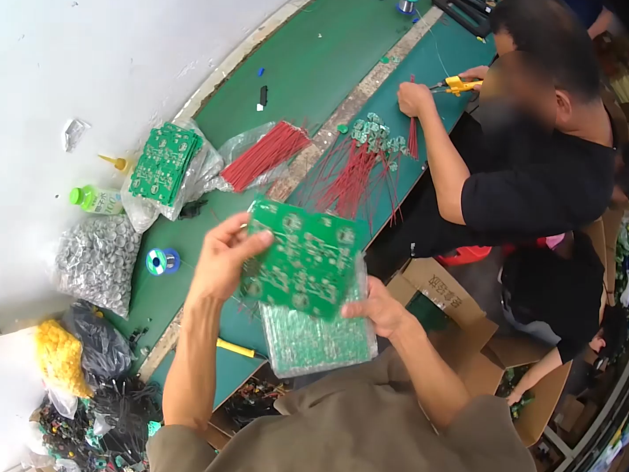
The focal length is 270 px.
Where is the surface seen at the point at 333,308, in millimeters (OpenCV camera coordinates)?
(28, 102, 372)

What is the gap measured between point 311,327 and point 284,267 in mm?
105

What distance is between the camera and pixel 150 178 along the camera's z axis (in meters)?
0.51

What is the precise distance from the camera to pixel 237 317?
597mm

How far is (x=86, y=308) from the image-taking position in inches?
23.13

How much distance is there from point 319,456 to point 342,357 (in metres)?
0.17

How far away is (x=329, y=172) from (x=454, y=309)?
36.43 inches

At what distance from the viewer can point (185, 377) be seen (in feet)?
0.97

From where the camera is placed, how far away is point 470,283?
1.29 metres

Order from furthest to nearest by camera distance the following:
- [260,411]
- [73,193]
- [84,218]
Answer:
[260,411] → [84,218] → [73,193]

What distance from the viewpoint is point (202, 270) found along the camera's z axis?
0.30 m

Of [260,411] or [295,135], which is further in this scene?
[260,411]

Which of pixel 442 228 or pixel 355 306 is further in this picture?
pixel 442 228

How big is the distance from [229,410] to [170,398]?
0.99m

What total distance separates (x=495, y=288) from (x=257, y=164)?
1.37m

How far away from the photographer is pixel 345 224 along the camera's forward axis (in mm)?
332

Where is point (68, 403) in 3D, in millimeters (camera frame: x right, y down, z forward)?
(-858, 606, 513)

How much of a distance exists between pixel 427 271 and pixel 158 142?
1087 mm

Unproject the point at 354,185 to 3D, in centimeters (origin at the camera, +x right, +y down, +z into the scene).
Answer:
(8.9, -10.9, 58.2)

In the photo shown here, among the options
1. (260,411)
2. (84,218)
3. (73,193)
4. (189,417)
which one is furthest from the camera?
(260,411)

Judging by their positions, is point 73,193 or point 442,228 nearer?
point 73,193

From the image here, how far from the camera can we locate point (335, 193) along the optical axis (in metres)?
0.58

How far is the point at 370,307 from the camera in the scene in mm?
356
